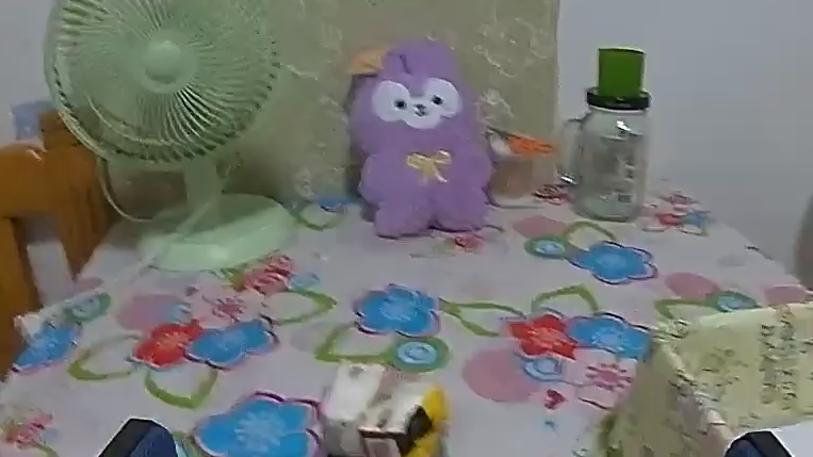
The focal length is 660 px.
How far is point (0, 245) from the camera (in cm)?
70.1
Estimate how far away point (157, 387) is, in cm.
43.7
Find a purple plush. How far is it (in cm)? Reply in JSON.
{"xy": [417, 135], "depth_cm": 67.0}
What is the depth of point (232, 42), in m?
0.512
